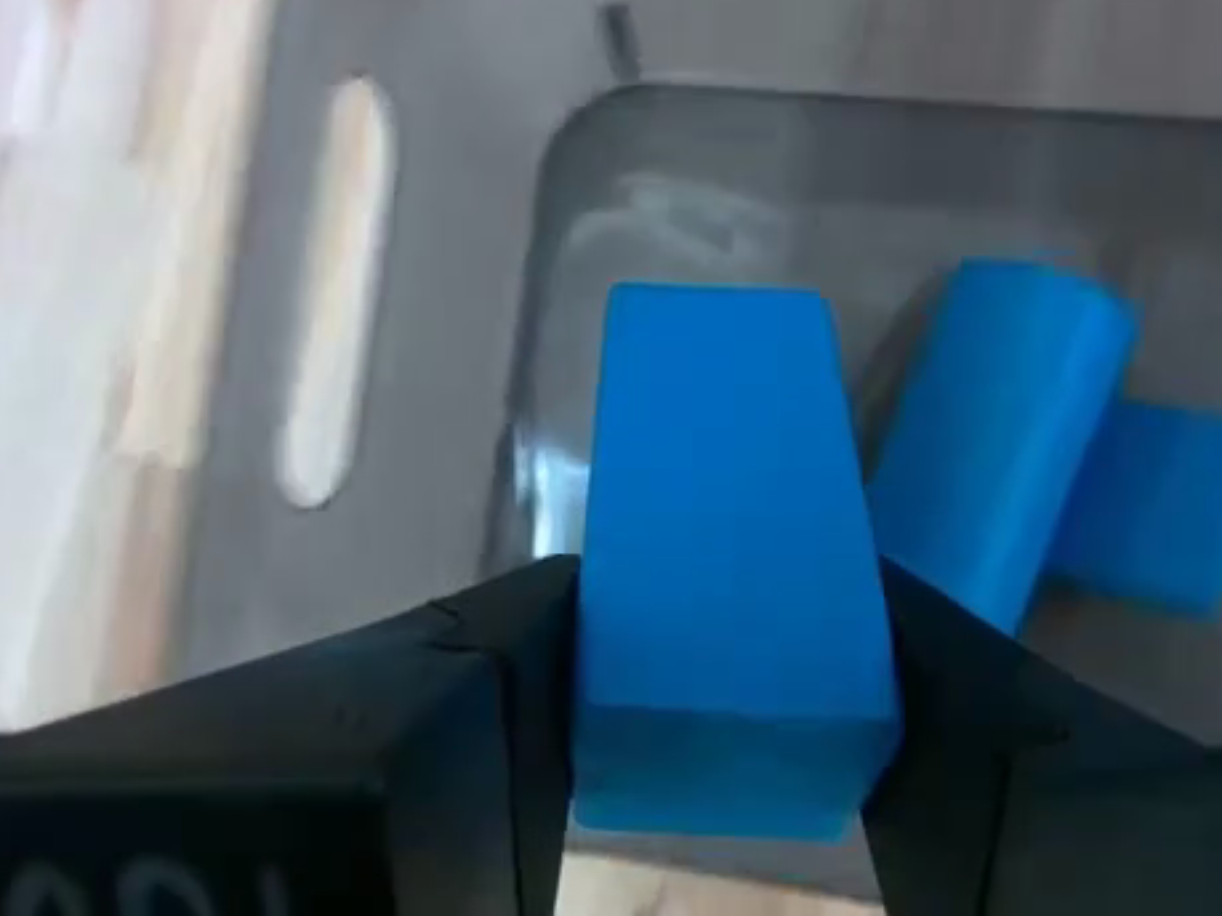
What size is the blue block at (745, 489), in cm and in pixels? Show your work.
Real size ≈ 6.2 cm
Edge pixels: (732, 835), (754, 292)
Size in the image = √((754 − 732)² + (835 − 292)²) = 543 px
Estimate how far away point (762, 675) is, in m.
0.076
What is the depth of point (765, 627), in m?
0.079
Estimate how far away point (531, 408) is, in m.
0.172
